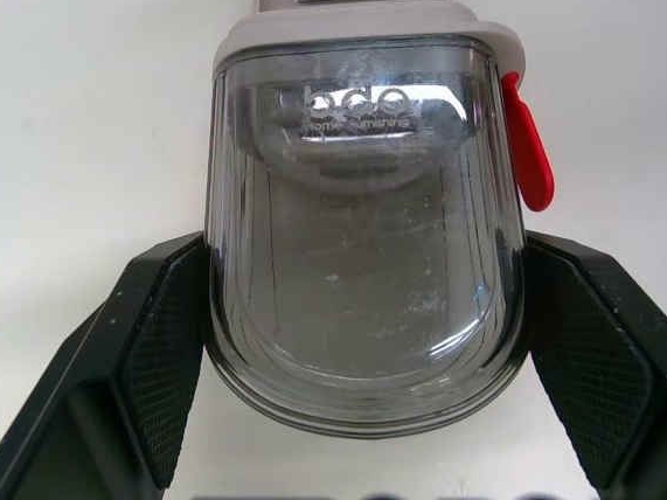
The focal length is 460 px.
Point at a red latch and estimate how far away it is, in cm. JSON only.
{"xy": [527, 157], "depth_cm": 9.9}
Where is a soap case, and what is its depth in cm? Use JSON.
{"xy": [363, 255], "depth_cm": 8.8}
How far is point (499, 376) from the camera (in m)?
0.084
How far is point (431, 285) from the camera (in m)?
0.085
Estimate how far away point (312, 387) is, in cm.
8.3
